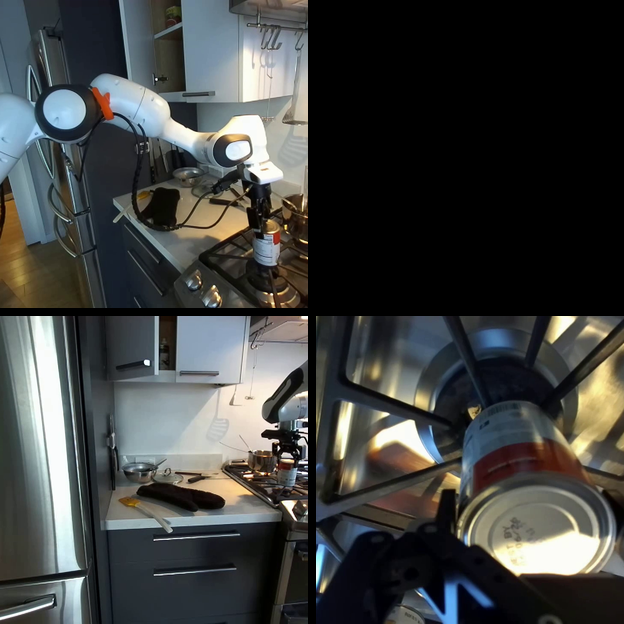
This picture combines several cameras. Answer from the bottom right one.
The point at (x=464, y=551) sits 9.8 cm from the camera.
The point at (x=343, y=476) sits 31.5 cm from the camera.
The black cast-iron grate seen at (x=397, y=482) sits 26.6 cm from the camera.
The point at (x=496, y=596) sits 7.8 cm from the camera.
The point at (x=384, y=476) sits 35.0 cm from the camera.
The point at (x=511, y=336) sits 26.8 cm from the camera.
